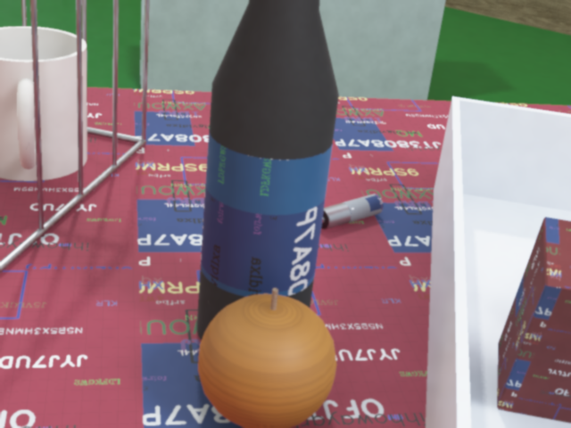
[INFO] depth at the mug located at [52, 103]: 58 centimeters
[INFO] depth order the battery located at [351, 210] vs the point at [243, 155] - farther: the battery located at [351, 210]
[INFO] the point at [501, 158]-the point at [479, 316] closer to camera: the point at [479, 316]
